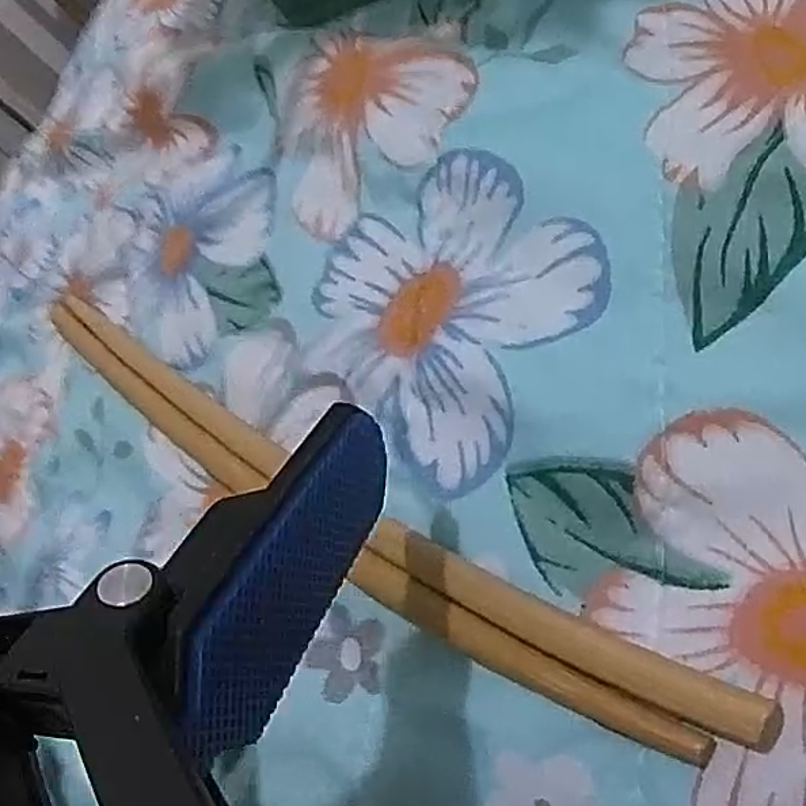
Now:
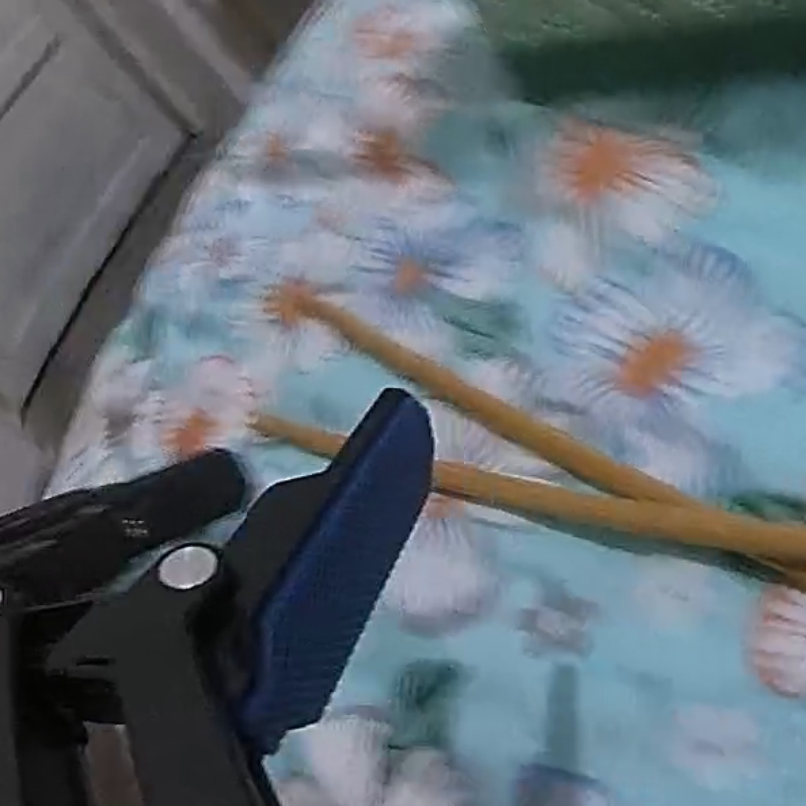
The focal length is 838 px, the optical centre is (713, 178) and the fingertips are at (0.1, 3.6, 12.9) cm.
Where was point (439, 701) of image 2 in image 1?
[248, 761]
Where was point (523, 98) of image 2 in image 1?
[284, 24]
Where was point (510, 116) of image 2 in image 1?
[267, 45]
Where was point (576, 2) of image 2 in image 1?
out of view
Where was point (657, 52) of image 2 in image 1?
out of view
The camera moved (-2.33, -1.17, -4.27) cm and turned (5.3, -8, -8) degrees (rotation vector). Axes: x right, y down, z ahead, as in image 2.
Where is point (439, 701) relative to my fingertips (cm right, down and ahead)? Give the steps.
In image 1: (248, 761)
Lens distortion: too large to triangulate
Depth by eye ≈ 15.3 cm
Right of the camera ≈ -6.1 cm
Down from the camera ≈ 11.7 cm
From the fingertips = (right, down, depth) − fingertips = (-6.1, 11.7, 15.3) − (0.1, 3.6, 12.9) = (-6.2, 8.1, 2.4) cm
Is that point where the fingertips would close? no
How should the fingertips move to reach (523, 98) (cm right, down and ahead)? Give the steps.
In image 1: (284, 24)
Lens distortion: too large to triangulate
Depth by eye ≈ 29.2 cm
Right of the camera ≈ -6.8 cm
Down from the camera ≈ -2.9 cm
From the fingertips = (right, down, depth) − fingertips = (-6.8, -2.9, 29.2) − (0.1, 3.6, 12.9) = (-6.9, -6.5, 16.3) cm
Is that point where the fingertips would close? no
